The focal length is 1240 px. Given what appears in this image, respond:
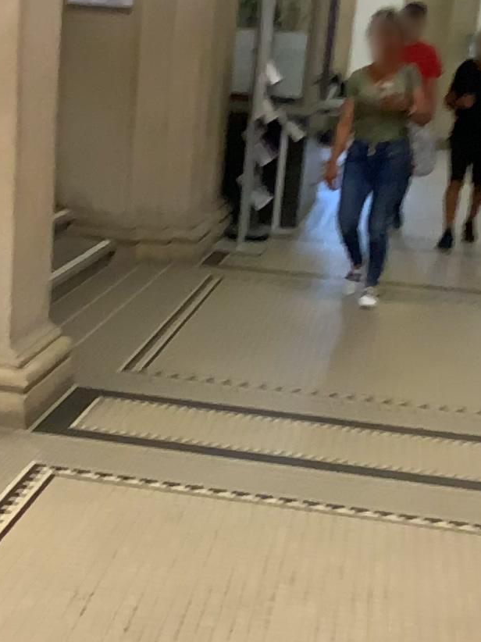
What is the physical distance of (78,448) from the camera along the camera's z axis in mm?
4489

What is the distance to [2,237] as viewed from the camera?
4.62m

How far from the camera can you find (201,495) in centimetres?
415

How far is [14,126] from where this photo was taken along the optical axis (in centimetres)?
460

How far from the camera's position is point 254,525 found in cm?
393

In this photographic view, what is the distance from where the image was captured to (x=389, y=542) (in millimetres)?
3887
